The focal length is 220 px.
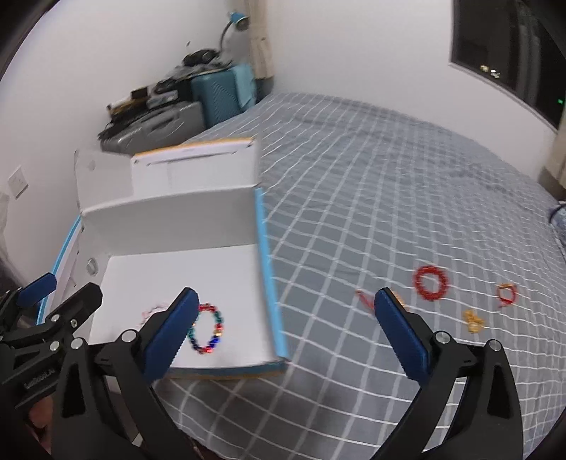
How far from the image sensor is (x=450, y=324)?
0.259 meters

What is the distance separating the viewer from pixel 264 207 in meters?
0.451

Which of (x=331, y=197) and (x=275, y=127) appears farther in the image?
(x=275, y=127)

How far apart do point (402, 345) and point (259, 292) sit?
10.29 inches

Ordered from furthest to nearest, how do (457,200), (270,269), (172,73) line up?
(172,73)
(457,200)
(270,269)

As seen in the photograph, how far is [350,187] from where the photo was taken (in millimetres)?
529

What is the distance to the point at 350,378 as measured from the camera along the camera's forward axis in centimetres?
22.6

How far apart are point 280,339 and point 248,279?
0.179m

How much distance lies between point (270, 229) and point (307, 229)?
6.8 centimetres

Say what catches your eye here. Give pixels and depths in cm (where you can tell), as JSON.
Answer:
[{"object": "red cord bracelet", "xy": [364, 300]}, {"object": "red bead bracelet", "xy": [429, 283]}, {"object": "multicoloured bracelet", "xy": [207, 331]}, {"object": "grey checked bedspread", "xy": [371, 198], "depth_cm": 49.7}]

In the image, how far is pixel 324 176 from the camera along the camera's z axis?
1.853 ft

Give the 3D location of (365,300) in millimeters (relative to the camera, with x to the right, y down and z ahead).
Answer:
(115, 105, 303)

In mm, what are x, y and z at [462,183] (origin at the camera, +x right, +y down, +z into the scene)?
(641, -174, 602)

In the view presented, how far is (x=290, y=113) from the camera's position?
0.904m

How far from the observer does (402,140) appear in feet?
2.502

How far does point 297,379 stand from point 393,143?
2.786 ft

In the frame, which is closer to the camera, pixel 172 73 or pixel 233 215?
pixel 233 215

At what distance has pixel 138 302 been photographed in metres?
0.281
